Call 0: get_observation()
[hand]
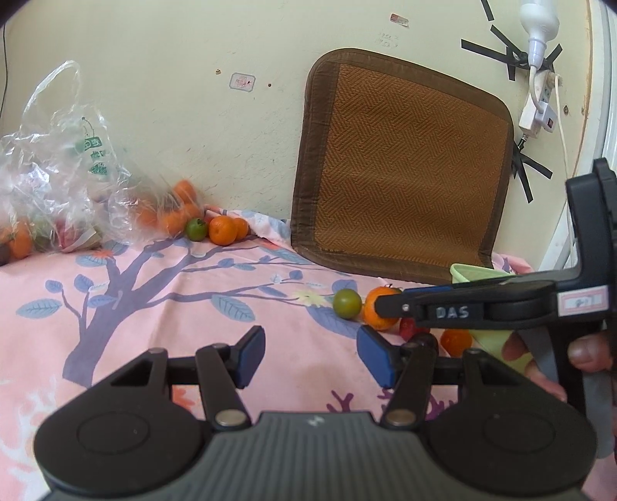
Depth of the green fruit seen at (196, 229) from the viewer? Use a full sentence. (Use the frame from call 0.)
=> Measured from the camera, the green fruit seen at (196, 229) is 33.5 cm away.
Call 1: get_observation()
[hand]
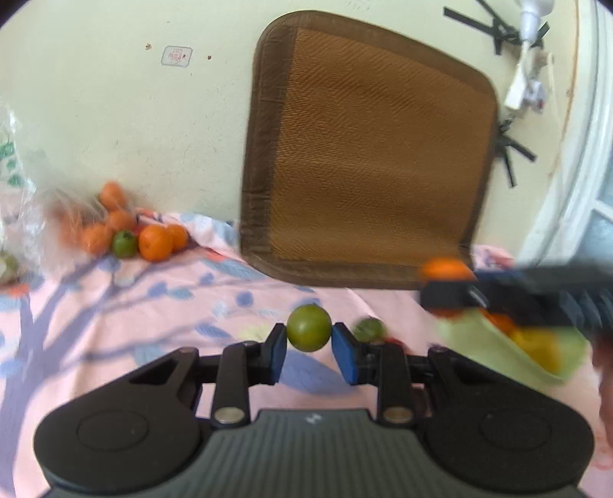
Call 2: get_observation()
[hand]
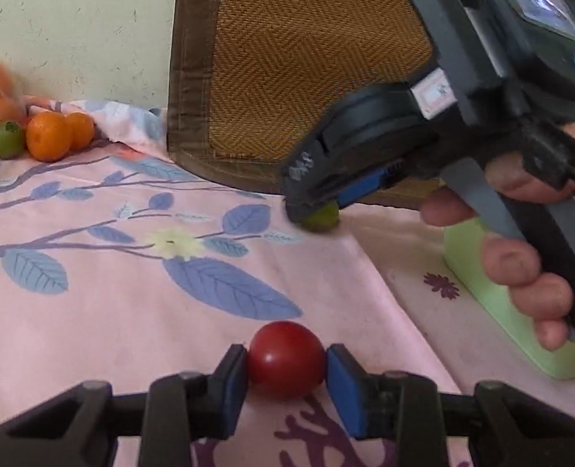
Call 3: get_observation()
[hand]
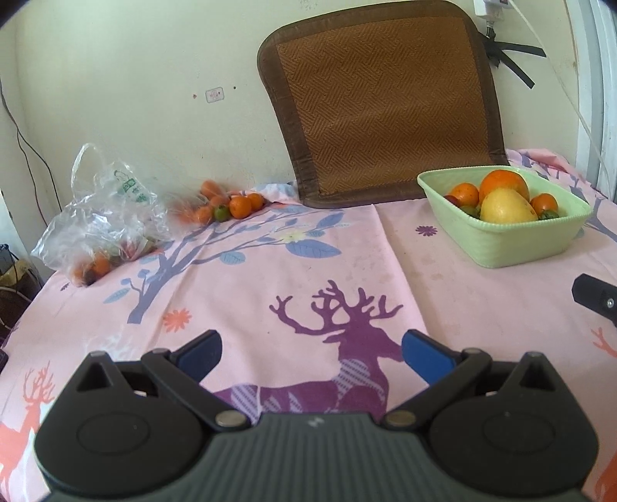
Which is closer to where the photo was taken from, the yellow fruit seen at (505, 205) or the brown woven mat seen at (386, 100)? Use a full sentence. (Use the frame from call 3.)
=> Of the yellow fruit seen at (505, 205) and the brown woven mat seen at (386, 100), the one in front from the camera's view is the yellow fruit.
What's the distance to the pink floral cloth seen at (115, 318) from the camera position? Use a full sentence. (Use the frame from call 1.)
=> From where the picture was taken, the pink floral cloth seen at (115, 318) is about 17.2 cm away.
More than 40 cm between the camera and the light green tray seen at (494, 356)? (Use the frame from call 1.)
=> nope
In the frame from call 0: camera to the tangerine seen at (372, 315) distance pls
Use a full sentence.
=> The distance between the lens and the tangerine seen at (372, 315) is 23.5 cm.
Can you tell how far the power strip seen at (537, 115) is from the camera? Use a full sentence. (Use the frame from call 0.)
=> The power strip seen at (537, 115) lies at roughly 34.7 cm from the camera.
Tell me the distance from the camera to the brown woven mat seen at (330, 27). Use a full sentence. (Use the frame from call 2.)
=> Relative to the camera, the brown woven mat seen at (330, 27) sits at a depth of 35.5 cm.
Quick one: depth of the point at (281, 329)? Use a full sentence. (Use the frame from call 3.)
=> Seen from the camera, the point at (281, 329) lies at a depth of 22.7 cm.
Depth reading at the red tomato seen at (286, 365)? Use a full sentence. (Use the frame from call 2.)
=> From the lens, the red tomato seen at (286, 365) is about 13.9 cm away.
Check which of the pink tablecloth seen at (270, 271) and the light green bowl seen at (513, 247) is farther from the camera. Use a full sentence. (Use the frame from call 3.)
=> Of the pair the pink tablecloth seen at (270, 271) and the light green bowl seen at (513, 247), the one farther out is the pink tablecloth.
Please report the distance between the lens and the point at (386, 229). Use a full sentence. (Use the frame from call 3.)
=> The point at (386, 229) lies at roughly 33.2 cm from the camera.
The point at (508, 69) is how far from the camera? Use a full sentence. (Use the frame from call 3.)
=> The picture puts the point at (508, 69) at a depth of 35.2 cm.
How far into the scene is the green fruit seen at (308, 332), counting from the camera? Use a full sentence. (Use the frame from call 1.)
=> The green fruit seen at (308, 332) is at a depth of 13.7 cm.
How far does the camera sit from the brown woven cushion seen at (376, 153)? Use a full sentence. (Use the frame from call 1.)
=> Along the camera's viewing axis, the brown woven cushion seen at (376, 153) is 34.2 cm out.
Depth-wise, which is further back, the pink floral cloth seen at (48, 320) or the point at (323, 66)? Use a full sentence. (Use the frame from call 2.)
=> Between the pink floral cloth seen at (48, 320) and the point at (323, 66), the greater distance from the camera belongs to the point at (323, 66).
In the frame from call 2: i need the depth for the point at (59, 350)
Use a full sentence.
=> From the lens, the point at (59, 350) is about 15.2 cm away.
